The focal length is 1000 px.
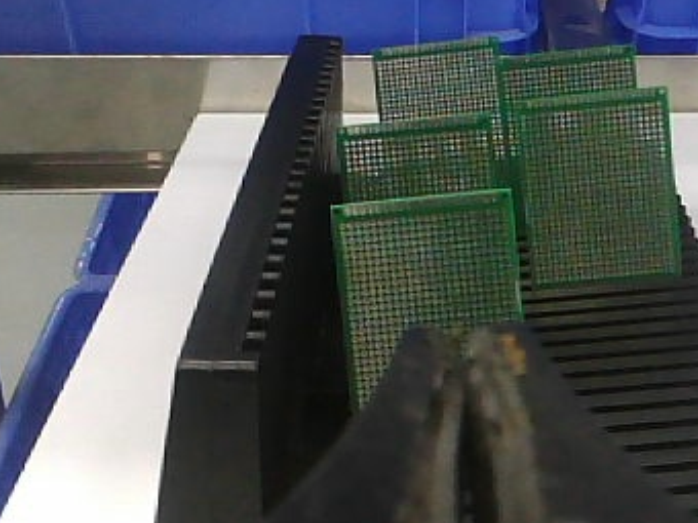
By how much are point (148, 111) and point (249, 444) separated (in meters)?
0.394

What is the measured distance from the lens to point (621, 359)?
0.354 metres

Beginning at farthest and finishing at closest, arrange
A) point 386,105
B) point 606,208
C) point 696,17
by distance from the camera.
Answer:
point 696,17 > point 386,105 > point 606,208

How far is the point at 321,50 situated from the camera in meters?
0.452

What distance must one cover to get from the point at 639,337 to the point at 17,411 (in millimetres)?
706

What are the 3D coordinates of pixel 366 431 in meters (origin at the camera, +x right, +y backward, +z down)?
(0.002, -0.098, 0.016)

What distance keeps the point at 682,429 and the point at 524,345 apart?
229 millimetres

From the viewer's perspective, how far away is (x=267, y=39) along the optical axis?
1.983ft

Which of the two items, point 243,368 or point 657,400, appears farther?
point 657,400

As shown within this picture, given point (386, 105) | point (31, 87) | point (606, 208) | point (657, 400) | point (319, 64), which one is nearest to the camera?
point (657, 400)

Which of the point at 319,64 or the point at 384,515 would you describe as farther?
the point at 319,64

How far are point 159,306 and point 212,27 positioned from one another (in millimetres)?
218

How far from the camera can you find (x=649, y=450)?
31.6 cm

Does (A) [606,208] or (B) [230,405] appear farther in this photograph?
(A) [606,208]

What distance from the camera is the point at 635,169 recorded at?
0.385 metres

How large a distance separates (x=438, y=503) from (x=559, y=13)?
589 millimetres

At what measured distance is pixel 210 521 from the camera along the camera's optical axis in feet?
0.915

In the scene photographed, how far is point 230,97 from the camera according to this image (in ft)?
2.021

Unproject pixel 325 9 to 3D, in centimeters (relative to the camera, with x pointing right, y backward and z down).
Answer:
(-1.4, -58.8, -14.9)

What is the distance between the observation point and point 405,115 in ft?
1.533

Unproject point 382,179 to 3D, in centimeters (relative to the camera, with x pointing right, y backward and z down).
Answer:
(1.3, -39.0, -3.2)

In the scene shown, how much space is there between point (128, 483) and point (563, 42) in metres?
0.382

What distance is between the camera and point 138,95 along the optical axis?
0.619 m
